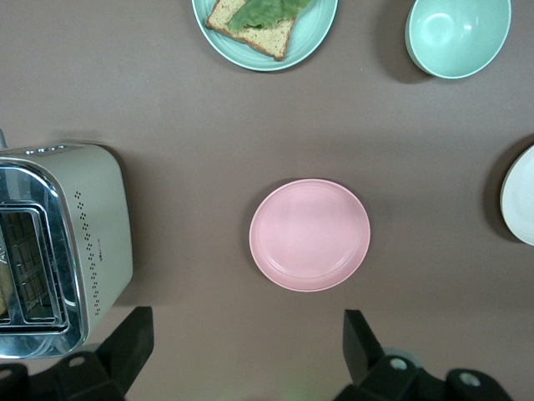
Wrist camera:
Input: How far past the fingertips, in the pointing direction, is the blue plate @ column 312, row 25? Use a full sentence.
Output: For the fingertips to be even with the blue plate @ column 312, row 25, the arm must advance 31.7 cm.
Input: Please state the horizontal and vertical adjustment that aligns the gripper's axis with the blue plate @ column 312, row 25. Use a full sentence.
Output: To point right at the blue plate @ column 312, row 25, I need to shift 7.0 cm right and 28.8 cm up.
